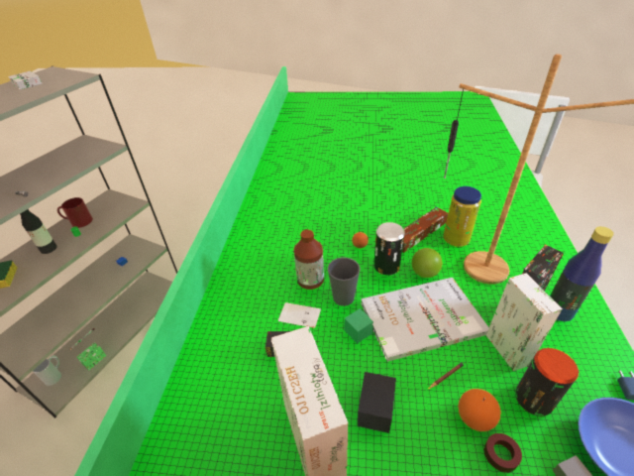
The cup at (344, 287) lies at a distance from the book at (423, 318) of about 18.6 cm.
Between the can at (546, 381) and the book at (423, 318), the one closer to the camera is the can.
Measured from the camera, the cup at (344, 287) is 86.1 cm away.
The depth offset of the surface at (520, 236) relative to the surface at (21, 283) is -35.9 cm.
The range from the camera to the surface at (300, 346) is 58.5 cm.
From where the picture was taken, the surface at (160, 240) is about 247.5 cm away.
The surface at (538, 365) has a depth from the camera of 65.4 cm.
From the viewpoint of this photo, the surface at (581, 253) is 77.0 cm away.
